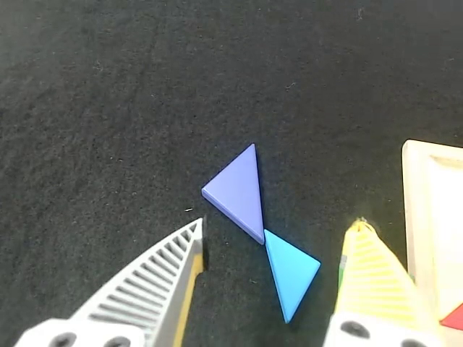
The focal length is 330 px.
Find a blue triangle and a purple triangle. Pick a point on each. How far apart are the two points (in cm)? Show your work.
Blue triangle: pixel (291, 270), depth ≈ 17.2 cm
Purple triangle: pixel (238, 192), depth ≈ 19.6 cm
Offset across the image ≈ 4.7 cm
Depth offset = 19.6 - 17.2 = 2.4 cm
Distance = √(offset across the image² + depth offset²) = √(4.7² + 2.4²) = 5.3 cm
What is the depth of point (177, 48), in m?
0.272
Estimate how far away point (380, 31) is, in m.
0.276
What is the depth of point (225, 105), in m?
0.239
